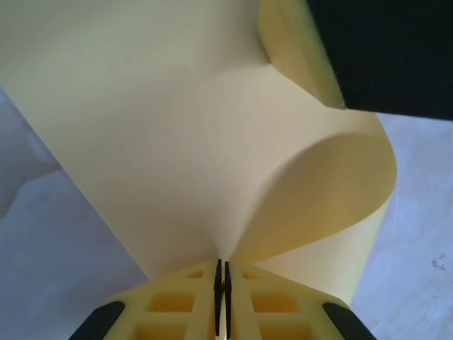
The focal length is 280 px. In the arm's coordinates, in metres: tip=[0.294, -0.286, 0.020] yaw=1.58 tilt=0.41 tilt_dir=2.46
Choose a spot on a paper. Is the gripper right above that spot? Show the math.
Paper: at (200, 152)
Where the gripper would land: (219, 265)
Offset right in the picture ≈ -0.008 m
Offset up in the picture ≈ 0.041 m
Picture right, in the arm's axes = (cos(yaw), sin(yaw)) = (cos(1.58), sin(1.58)) = (-0.009, 1.000)
Picture up, in the arm's axes = (-sin(yaw), cos(yaw)) = (-1.000, -0.009)
Move = offset right × picture right + offset up × picture up = -0.008 × (-0.009, 1.000) + 0.041 × (-1.000, -0.009) = (-0.041, -0.008) m
New position = tip + move = (0.294, -0.286) + (-0.041, -0.008) = (0.253, -0.294) m
Distance to move = √((-0.041)² + (-0.008)²) = 0.042 m
Lined up (within 0.02 m)? 0.042 ≥ 0.02, so no
